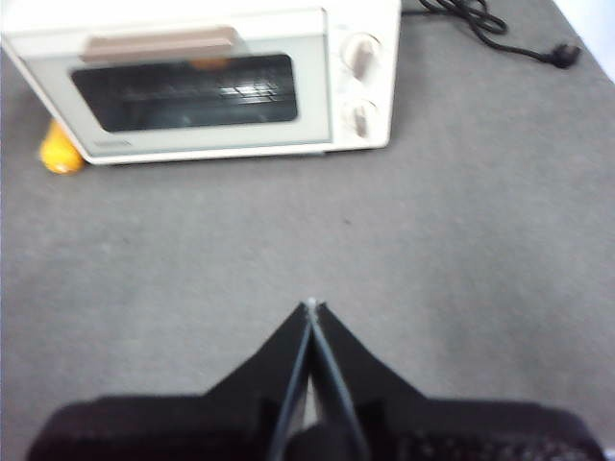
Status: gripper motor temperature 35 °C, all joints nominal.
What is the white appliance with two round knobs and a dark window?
A toaster oven.
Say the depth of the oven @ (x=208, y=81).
43.2 cm
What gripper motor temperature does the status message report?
The reported gripper motor temperature is 35 °C.
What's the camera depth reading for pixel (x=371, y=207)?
49.3 cm
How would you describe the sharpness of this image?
Somewhat blurry and soft.
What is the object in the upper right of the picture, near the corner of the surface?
It is a black power cable with a plug.
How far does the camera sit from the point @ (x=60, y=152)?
51.6 cm
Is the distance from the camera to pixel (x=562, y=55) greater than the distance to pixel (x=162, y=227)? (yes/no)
yes
